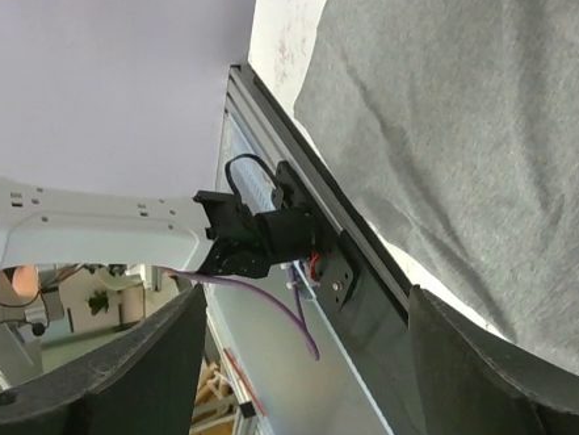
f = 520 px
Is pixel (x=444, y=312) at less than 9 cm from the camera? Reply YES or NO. NO
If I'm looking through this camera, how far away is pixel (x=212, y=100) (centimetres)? 81 cm
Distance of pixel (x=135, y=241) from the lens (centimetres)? 48 cm
